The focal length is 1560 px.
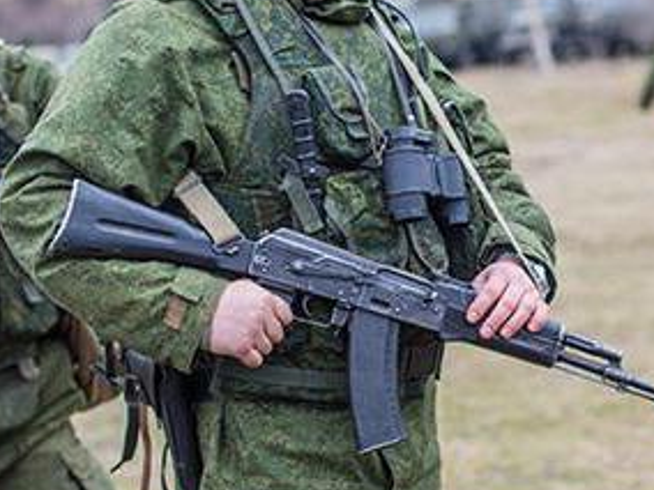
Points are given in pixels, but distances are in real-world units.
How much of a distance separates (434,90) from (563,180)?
13.4 meters

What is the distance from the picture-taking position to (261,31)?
2715mm

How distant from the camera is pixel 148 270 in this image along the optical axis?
2606mm

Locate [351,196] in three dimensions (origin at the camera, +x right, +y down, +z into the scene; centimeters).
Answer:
(4, -8, 272)

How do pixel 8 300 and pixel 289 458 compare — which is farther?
pixel 8 300

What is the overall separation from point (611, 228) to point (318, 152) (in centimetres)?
1021

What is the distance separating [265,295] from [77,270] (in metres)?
0.32

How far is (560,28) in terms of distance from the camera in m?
31.7

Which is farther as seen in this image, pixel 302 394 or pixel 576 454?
pixel 576 454

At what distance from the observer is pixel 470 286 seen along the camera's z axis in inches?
108

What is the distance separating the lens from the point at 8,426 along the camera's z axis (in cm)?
361

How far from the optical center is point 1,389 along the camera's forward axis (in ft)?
11.9

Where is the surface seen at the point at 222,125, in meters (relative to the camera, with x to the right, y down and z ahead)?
(-0.18, -0.20, 2.68)

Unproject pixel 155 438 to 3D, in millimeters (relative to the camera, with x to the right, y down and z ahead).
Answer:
(-780, 885, 7297)

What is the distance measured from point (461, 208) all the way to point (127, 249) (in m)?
0.62

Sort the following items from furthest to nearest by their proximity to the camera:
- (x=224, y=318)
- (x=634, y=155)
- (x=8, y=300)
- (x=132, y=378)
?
(x=634, y=155)
(x=8, y=300)
(x=132, y=378)
(x=224, y=318)

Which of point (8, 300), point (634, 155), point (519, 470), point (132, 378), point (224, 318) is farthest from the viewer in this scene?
point (634, 155)

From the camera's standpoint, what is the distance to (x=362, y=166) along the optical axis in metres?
2.74

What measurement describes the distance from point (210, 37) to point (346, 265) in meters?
0.46

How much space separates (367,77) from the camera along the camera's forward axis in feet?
9.31

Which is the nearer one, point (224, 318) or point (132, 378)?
point (224, 318)

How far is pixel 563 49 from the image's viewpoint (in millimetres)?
31744

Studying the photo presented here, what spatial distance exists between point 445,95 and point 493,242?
0.33 metres
